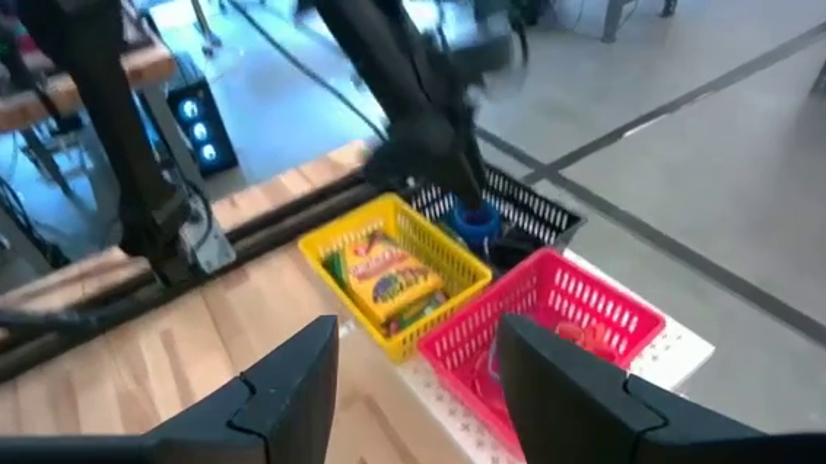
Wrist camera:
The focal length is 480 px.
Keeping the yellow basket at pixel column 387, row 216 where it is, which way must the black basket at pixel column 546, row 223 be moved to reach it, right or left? Left
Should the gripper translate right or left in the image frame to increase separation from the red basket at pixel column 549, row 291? Left
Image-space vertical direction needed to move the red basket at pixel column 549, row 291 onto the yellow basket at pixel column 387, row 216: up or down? Up
